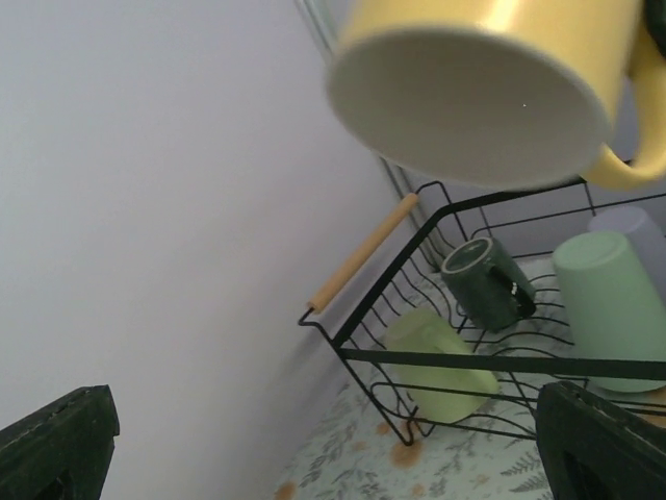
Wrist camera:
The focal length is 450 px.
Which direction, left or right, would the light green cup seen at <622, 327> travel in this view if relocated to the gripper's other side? left
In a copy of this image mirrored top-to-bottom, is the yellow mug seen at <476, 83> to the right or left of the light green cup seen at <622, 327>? left
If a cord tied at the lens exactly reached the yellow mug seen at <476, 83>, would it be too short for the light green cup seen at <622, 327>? yes
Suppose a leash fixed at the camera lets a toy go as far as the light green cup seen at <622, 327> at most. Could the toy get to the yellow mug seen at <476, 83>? yes
